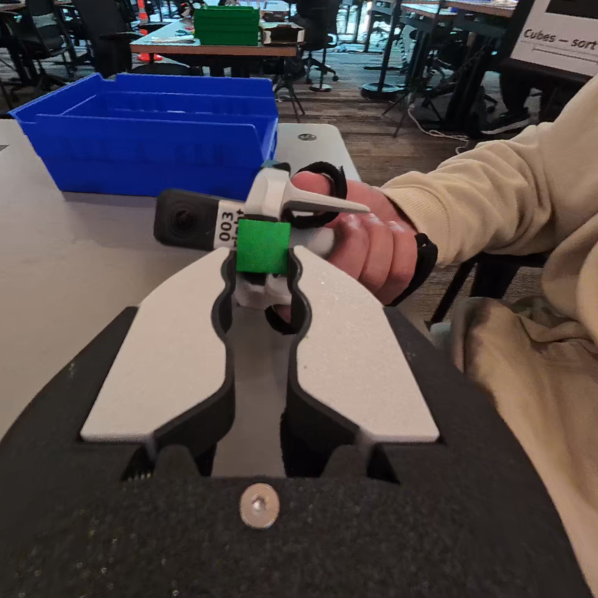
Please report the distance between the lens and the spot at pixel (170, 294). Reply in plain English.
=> About 0.09 m.
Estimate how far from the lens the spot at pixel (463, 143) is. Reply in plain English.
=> Estimated at 2.61 m.
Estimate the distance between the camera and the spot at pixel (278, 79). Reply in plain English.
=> I'd estimate 3.31 m.
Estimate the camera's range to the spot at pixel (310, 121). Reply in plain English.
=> About 2.80 m.
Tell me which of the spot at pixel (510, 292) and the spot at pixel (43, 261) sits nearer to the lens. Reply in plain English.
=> It looks like the spot at pixel (43, 261) is nearer.
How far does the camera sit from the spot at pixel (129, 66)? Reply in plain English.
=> That's 1.90 m.
